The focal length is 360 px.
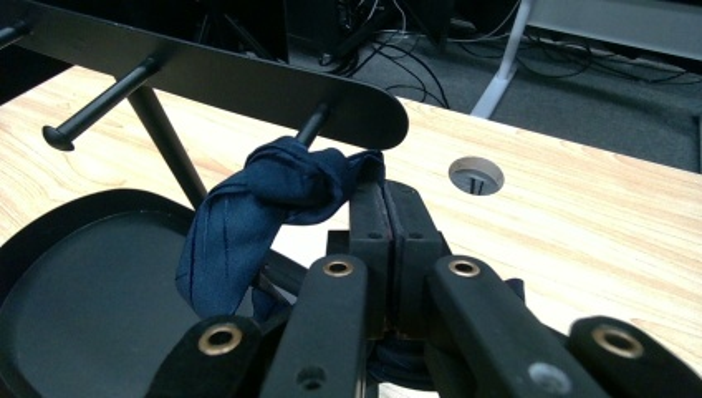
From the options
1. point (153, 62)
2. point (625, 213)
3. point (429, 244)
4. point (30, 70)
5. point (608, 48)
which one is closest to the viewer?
point (429, 244)

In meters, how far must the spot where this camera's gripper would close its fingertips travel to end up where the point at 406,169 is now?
0.234

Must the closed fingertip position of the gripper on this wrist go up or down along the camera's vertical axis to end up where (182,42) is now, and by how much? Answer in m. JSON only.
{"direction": "up", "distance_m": 0.056}

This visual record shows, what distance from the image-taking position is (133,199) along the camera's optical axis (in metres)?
0.305

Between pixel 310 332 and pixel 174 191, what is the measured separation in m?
0.325

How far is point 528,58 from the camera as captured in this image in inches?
65.34

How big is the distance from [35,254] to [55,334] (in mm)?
77

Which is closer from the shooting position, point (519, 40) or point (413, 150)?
point (413, 150)

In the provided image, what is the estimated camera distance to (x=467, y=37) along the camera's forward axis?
176.5cm

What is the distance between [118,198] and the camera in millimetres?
303

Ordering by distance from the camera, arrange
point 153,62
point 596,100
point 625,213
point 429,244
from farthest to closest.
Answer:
point 596,100 > point 625,213 > point 153,62 > point 429,244

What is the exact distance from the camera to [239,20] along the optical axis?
1377 mm

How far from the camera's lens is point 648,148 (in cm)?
126.2

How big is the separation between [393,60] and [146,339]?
1.676 m

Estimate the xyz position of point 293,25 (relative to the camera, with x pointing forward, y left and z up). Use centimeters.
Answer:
(147.9, 23.3, 71.2)

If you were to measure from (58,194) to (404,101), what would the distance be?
363 millimetres

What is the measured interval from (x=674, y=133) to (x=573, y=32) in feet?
1.709

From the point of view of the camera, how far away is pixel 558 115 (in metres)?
1.395

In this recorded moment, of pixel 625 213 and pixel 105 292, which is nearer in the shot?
pixel 105 292

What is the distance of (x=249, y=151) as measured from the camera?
14.46 inches

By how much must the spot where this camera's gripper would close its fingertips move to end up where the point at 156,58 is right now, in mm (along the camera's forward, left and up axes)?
(10, 75, 54)

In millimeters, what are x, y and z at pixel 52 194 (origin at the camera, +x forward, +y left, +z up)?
(341, 285, 4)

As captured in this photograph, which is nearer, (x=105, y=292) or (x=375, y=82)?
(x=105, y=292)

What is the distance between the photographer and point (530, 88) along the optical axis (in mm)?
1511

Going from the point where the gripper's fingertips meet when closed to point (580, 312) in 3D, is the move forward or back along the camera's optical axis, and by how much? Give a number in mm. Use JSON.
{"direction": "forward", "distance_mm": 133}

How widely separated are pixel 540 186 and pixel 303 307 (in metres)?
0.315

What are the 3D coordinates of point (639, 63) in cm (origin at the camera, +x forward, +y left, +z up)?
(159.2, -129.1, 60.0)
